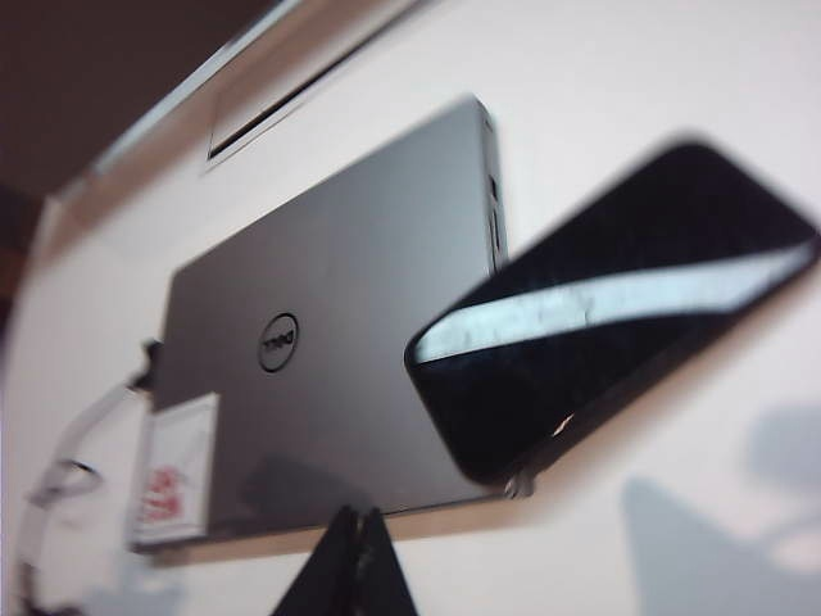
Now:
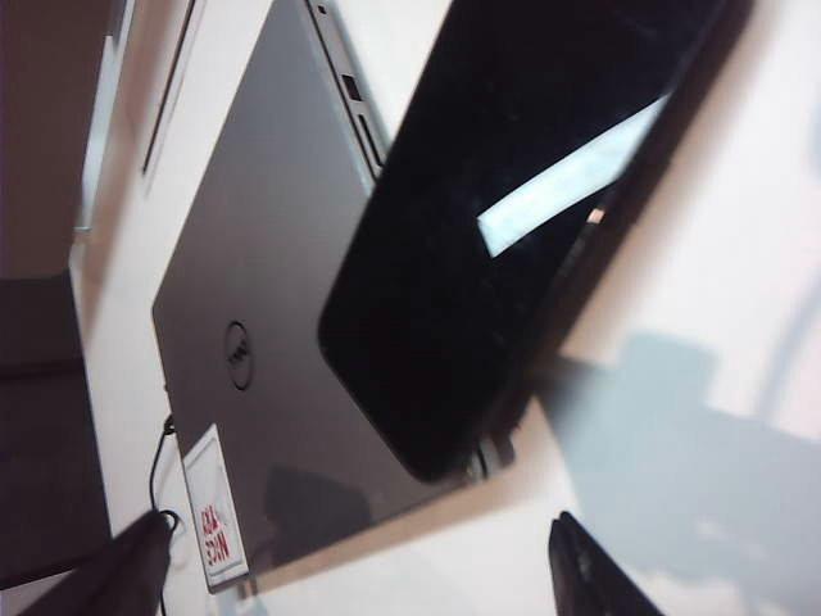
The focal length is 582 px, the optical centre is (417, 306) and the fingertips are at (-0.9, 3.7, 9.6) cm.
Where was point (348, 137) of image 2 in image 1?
[484, 222]
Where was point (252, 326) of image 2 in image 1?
[307, 323]
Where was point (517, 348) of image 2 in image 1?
[590, 405]
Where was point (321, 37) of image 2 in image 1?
[483, 145]
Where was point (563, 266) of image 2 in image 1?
[648, 361]
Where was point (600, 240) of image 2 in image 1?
[674, 354]
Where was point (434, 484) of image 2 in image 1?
[480, 485]
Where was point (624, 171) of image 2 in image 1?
[713, 314]
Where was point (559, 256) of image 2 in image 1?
[646, 356]
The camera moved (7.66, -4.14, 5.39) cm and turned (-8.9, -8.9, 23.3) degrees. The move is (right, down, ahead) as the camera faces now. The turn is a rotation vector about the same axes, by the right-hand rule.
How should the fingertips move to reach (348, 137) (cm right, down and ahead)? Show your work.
Match in image 1: (484, 222)
Lens distortion: small
Corrected for the turn = (484, 222) rotated by (8.9, 8.9, -23.3) degrees = (519, 85)
Disparity in x = 519 - 348 = 171 px
Pixels from centre = 519 - 417 = 102 px
Depth = (focal length · move right - pixels from centre · move ahead) / disparity = (582 · 7.66 - 102 · 5.39) / 171 = (4458.12 - 549.78) / 171 = 3908.34 / 171 = 22.9 cm
Right of the camera = (x - centre x) · depth / focal length = (348 - 417) · 22.9 / 582 = -2.7 cm
Down from the camera = (y - centre y) · depth / focal length = (137 - 306) · 22.9 / 582 = -6.6 cm
Offset = (right, down, depth) - fingertips = (-2.7, -6.6, 22.9) - (-0.9, 3.7, 9.6) = (-1.8, -10.3, 13.3) cm
If I closed now, would that point be between the fingertips? no
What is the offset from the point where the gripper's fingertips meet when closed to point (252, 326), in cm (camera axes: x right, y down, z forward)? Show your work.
Match in image 1: (307, 323)
Lens distortion: small
Corrected for the turn = (307, 323) rotated by (8.9, 8.9, -23.3) degrees = (394, 259)
Disparity in x = 394 - 252 = 142 px
Pixels from centre = 394 - 417 = -23 px
Depth = (focal length · move right - pixels from centre · move ahead) / disparity = (582 · 7.66 - (-23) · 5.39) / 142 = (4458.12 - (-123.97)) / 142 = 4582.09 / 142 = 32.3 cm
Right of the camera = (x - centre x) · depth / focal length = (252 - 417) · 32.3 / 582 = -9.2 cm
Down from the camera = (y - centre y) · depth / focal length = (326 - 306) · 32.3 / 582 = 1.1 cm
Offset = (right, down, depth) - fingertips = (-9.2, 1.1, 32.3) - (-0.9, 3.7, 9.6) = (-8.3, -2.6, 22.7) cm
If I closed now, would that point be between the fingertips? no
